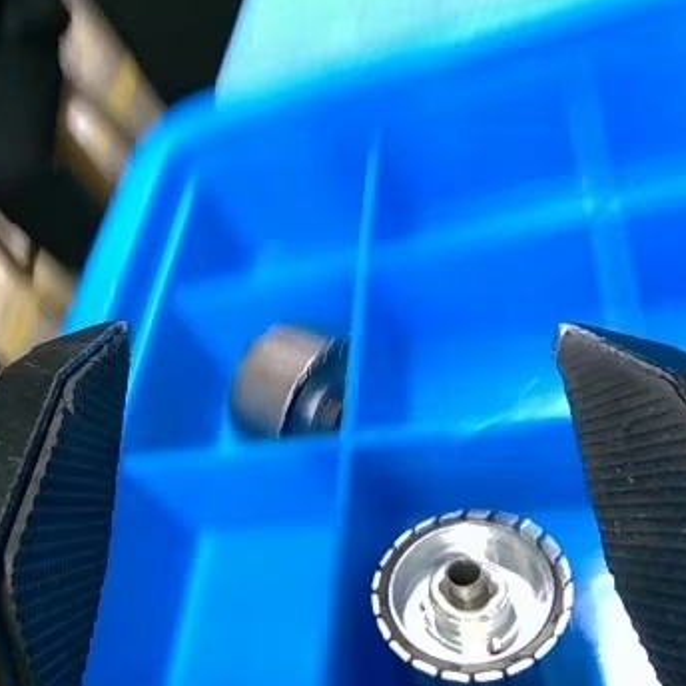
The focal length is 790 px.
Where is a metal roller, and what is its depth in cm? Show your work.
Position in the image: (473, 589)
Endpoints: (373, 611), (573, 611)
Apparent span = 573 - 373 = 200 px
Physical span ~ 3.5 cm
Depth = focal length * physical span / apparent span = 790 * 3.5 / 200 = 13.8 cm
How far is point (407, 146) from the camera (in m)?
0.219
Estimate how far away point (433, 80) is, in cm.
20.7
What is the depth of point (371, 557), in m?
0.164
